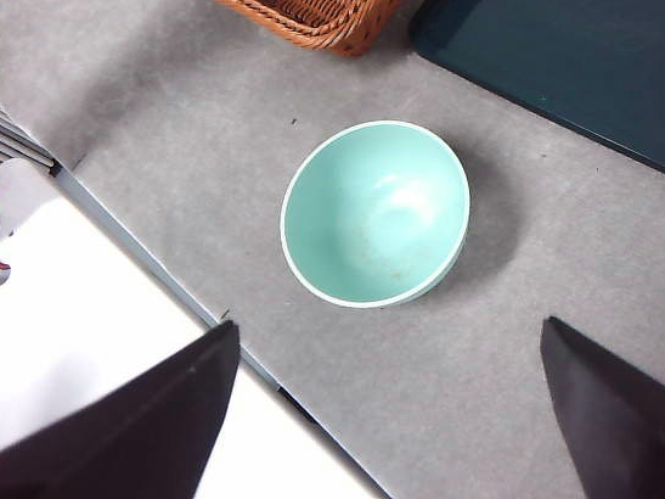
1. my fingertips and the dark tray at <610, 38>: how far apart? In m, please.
0.330 m
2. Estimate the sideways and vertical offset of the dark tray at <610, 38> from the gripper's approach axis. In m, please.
0.152 m to the right, 0.042 m up
